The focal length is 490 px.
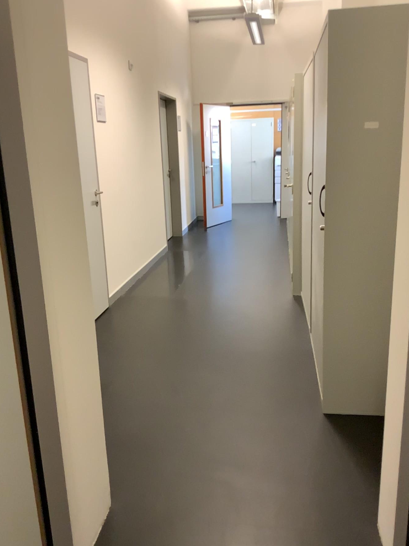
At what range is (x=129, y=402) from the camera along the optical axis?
2680 mm

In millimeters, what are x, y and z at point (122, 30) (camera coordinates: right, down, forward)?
(-796, -2358, 4727)

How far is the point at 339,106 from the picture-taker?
214 cm

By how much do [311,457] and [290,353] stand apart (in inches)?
43.7

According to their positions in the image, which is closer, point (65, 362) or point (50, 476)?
point (50, 476)

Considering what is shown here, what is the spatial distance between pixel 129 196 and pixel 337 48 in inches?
119

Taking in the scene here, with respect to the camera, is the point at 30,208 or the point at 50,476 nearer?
the point at 30,208

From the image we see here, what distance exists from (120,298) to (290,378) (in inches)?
82.7

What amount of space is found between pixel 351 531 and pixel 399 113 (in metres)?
1.56

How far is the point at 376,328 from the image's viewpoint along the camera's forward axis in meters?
2.41

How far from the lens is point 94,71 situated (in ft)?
13.2

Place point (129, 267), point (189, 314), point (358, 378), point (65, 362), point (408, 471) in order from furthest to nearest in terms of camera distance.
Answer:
point (129, 267) > point (189, 314) > point (358, 378) > point (65, 362) > point (408, 471)

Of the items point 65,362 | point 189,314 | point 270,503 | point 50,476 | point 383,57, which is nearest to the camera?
point 50,476

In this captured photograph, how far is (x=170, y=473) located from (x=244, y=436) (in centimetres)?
42

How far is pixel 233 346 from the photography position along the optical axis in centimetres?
338

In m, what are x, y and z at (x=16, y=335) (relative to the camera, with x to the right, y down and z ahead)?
(-0.42, 0.14, 1.11)

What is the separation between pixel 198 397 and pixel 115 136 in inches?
108

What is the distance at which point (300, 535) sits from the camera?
173 cm

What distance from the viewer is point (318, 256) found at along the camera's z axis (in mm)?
2415

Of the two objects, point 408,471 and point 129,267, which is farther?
point 129,267

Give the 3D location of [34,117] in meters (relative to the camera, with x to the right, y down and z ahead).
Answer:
(-0.45, -0.41, 1.30)

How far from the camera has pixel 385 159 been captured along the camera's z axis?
2.15m

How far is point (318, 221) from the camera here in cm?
237
